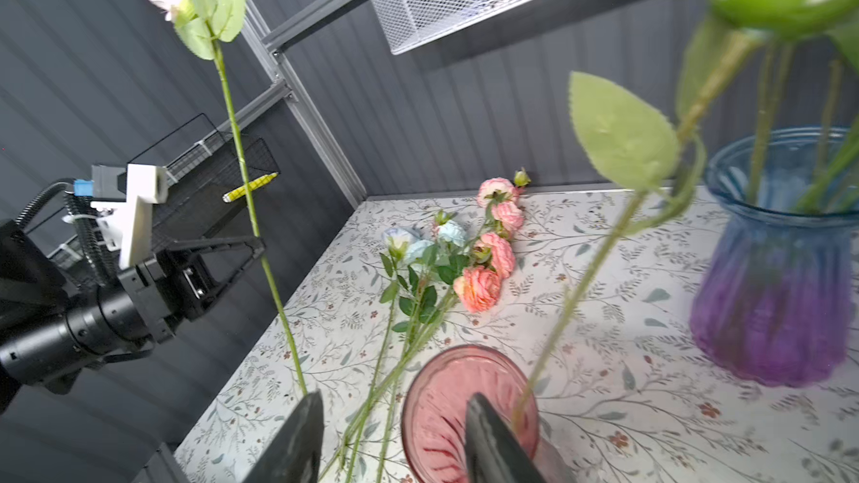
### how far left-right is the purple-blue vase at [772, 302] relative to the hand
32.4 cm right

### From the fingertips, how far forward (along the gripper axis) is the purple-blue vase at [772, 302]?
around 15.3 cm

